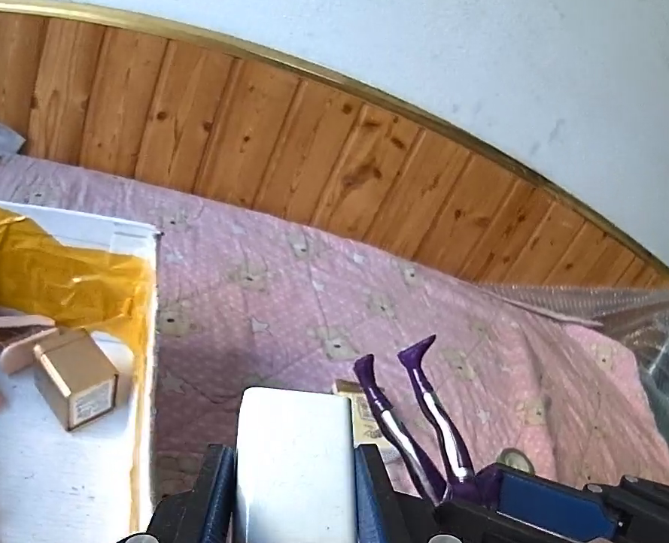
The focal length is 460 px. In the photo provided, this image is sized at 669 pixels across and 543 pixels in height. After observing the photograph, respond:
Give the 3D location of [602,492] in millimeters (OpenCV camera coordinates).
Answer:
(106, 79, 142)

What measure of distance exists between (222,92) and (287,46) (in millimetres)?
106

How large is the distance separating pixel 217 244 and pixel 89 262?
0.251 meters

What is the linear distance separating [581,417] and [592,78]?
525 millimetres

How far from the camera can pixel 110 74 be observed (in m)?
0.535

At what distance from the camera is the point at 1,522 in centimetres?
19.8

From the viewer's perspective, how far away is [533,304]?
0.823 m

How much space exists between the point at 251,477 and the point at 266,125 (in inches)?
22.67

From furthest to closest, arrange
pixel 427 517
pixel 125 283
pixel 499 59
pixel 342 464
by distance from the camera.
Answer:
pixel 499 59 → pixel 125 283 → pixel 342 464 → pixel 427 517

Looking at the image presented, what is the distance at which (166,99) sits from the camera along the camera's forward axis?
1.869ft

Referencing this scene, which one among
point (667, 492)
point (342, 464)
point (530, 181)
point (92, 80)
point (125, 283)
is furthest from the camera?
point (530, 181)

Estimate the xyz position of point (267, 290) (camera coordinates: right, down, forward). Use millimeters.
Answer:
(-76, 21, 524)

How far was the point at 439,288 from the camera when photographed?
27.78 inches

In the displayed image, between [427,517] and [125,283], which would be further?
[125,283]

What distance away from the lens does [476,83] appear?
24.32 inches

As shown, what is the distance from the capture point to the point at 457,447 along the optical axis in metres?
0.154

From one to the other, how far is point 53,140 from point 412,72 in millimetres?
512

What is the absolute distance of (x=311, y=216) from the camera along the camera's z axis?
698 mm

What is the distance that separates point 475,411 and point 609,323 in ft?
1.833

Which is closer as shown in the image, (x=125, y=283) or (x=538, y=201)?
(x=125, y=283)

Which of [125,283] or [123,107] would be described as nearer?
[125,283]

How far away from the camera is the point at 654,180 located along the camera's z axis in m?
0.730

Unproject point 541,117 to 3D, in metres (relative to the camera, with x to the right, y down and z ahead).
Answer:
(0.325, -0.248, 0.652)
